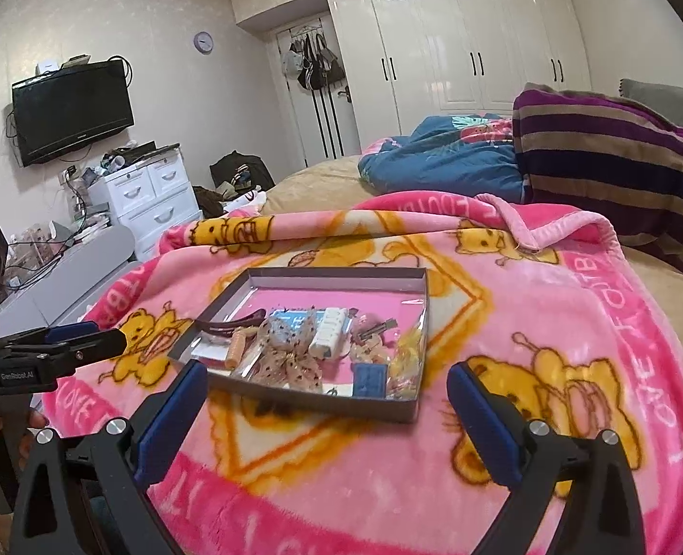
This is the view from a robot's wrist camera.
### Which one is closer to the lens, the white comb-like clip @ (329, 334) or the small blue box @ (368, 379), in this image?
small blue box

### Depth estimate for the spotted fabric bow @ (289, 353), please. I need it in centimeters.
33.3

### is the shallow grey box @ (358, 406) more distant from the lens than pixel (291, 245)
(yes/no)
no

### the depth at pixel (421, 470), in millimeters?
203

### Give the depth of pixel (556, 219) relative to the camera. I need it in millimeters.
451

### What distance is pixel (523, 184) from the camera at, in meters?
0.562

